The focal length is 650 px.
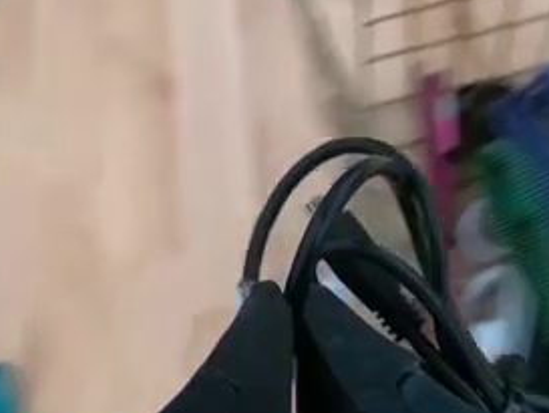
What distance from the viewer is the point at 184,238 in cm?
36.8

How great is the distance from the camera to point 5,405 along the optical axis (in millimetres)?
336

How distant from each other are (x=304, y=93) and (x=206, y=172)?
7.5 cm

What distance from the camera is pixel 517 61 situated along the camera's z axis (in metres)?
0.38

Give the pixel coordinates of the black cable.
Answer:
(367, 244)

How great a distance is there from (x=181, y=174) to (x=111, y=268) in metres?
0.07

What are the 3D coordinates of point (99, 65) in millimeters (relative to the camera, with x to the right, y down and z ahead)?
(-114, -91, 417)

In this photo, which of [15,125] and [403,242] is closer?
[403,242]

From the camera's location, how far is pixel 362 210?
360 mm

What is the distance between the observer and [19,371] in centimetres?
35.4

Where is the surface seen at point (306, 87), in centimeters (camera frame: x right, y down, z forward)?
(1.8, -7.0, 39.1)

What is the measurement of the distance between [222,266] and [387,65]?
0.15m

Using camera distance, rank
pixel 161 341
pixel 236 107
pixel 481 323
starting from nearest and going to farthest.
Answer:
pixel 481 323, pixel 161 341, pixel 236 107

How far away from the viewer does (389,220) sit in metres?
0.36

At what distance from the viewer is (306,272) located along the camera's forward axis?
0.355 ft

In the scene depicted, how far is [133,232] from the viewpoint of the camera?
1.225ft

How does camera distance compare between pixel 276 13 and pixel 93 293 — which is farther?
pixel 276 13

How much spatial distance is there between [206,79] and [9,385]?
20.9cm
